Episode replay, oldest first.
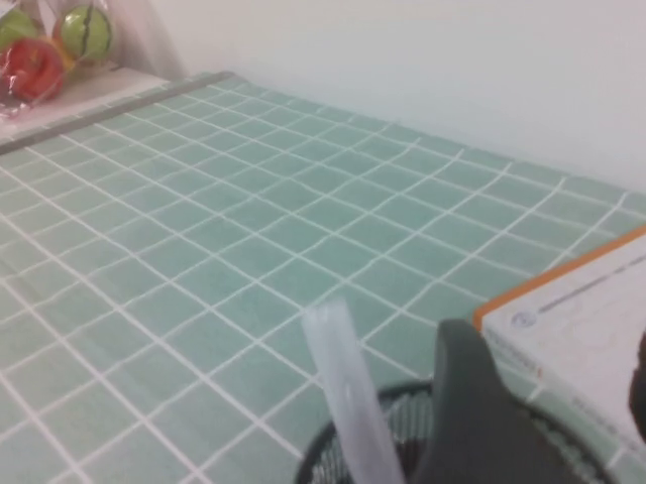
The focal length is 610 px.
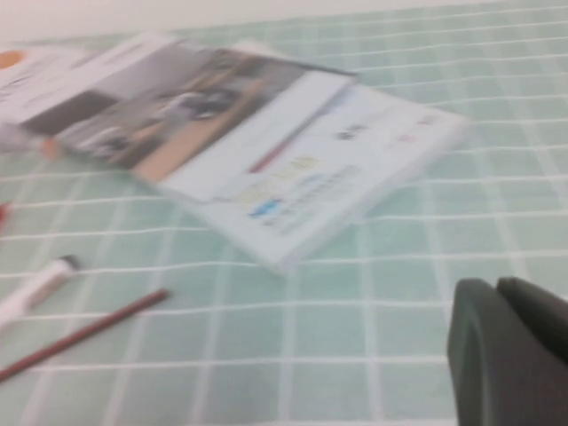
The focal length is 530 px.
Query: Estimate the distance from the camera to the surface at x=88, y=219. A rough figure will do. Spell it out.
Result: forty-three centimetres
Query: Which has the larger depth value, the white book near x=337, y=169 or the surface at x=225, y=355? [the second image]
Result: the white book near x=337, y=169
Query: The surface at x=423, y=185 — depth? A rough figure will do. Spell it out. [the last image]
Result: forty-two centimetres
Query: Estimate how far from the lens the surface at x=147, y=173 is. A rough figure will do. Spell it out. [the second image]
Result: forty-four centimetres
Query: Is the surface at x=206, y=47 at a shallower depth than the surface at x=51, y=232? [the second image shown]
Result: no
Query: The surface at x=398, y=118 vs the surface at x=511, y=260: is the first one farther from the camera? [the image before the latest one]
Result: yes
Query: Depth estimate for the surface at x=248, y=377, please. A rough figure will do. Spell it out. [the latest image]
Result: thirty centimetres
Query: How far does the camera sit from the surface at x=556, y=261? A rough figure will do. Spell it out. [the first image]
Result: forty-five centimetres
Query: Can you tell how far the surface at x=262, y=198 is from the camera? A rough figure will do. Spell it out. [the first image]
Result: fifty-seven centimetres
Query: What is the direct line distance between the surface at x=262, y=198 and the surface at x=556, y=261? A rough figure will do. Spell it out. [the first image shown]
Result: twenty-six centimetres
